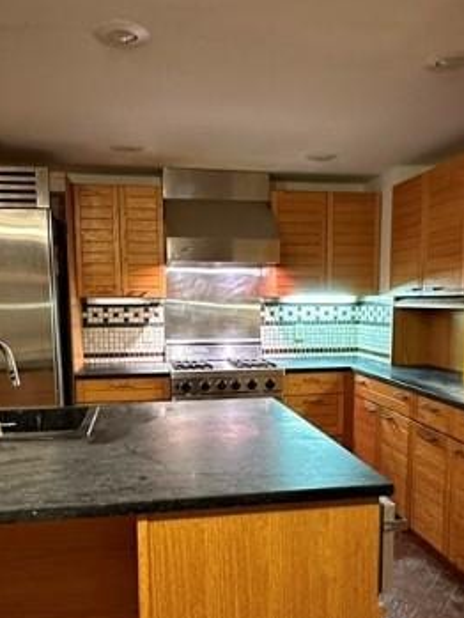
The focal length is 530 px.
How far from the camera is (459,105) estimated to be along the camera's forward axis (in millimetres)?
2955

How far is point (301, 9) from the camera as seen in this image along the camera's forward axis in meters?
2.01

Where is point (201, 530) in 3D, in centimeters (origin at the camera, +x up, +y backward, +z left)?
(-57, -129, 8)

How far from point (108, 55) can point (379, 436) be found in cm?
273

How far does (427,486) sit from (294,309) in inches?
86.8

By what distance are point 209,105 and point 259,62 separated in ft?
1.91

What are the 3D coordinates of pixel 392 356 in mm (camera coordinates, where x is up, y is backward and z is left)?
(-395, -4031, -1232)

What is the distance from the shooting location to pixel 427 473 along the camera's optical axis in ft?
9.39

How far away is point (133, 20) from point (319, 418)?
119 inches

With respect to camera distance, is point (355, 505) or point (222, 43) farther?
point (222, 43)

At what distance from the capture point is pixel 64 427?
2.21 metres

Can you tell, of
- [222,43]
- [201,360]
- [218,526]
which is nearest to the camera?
[218,526]

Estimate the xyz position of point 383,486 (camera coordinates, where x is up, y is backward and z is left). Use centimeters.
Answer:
(-47, -134, -40)

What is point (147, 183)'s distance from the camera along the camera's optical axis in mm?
4348

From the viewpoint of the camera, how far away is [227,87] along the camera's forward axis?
9.00 ft

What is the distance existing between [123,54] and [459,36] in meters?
1.37

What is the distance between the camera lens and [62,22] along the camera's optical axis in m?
2.10

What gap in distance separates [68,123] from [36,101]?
0.35 metres

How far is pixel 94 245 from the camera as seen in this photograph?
411cm

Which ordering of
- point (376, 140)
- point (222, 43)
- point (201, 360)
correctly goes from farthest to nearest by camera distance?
1. point (201, 360)
2. point (376, 140)
3. point (222, 43)

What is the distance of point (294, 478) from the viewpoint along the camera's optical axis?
1387 millimetres

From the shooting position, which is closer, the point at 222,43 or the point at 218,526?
the point at 218,526

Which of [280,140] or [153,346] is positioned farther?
[153,346]
